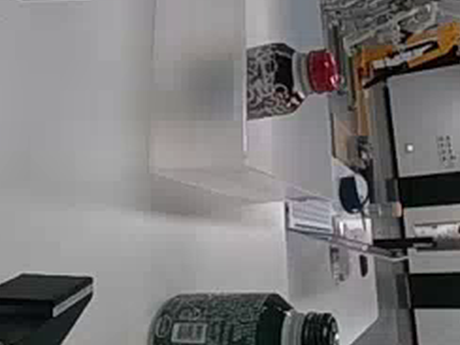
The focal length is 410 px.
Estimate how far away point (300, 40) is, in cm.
60.0
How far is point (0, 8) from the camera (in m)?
0.23
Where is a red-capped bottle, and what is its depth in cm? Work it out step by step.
Position in the image: (291, 74)
Edges: (294, 51), (294, 110)
Size in pixels = 110 - 51 = 59 px
Real size ≈ 5.1 cm
Depth = focal length · real size / size in pixels = 410 · 5.1 / 59 = 35.4 cm
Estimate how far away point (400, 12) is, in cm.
415.5
